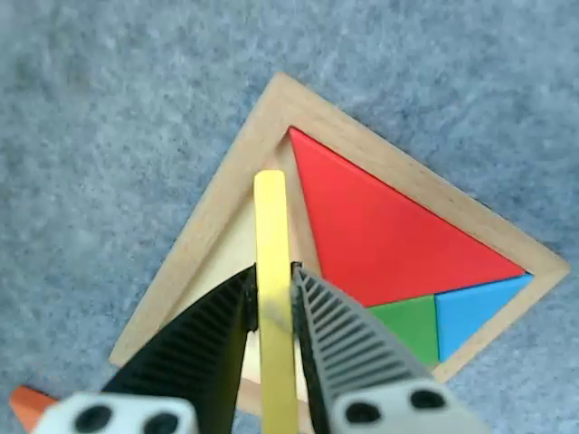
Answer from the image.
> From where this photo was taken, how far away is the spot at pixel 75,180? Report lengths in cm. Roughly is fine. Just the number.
13
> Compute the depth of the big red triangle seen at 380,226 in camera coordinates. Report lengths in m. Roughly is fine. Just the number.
0.13
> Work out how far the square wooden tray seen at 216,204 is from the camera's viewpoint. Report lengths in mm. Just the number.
126
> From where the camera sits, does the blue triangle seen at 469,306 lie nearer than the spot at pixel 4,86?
no
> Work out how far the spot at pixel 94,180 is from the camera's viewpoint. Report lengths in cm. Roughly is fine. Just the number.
13
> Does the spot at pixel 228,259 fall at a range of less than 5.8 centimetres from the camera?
no
